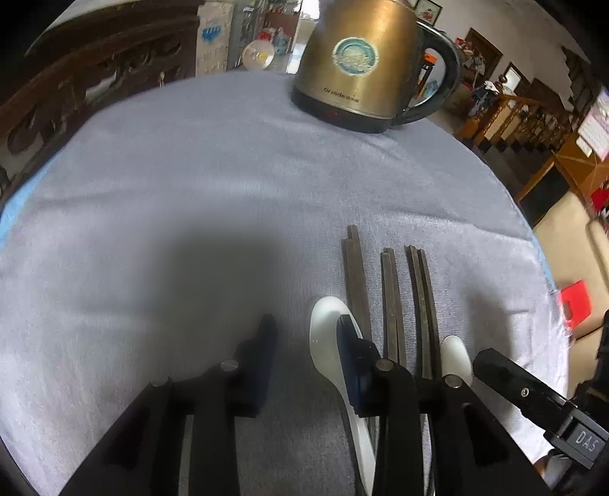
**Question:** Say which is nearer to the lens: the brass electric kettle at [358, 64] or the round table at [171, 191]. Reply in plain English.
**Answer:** The round table, it seems.

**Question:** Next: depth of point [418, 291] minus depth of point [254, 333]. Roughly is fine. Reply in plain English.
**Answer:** About 3 cm further away.

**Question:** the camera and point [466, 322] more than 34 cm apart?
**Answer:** no

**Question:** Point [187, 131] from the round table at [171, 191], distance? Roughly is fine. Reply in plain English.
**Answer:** I'd say 9 cm.

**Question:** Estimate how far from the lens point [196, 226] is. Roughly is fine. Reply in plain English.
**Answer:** 14 cm.

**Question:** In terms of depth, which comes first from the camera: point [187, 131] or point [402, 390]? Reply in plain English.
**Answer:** Point [402, 390] sits closer.

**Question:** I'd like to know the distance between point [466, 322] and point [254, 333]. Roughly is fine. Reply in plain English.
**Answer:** Close to 17 cm.

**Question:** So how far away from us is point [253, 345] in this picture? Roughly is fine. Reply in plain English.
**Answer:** The depth is 9 cm.

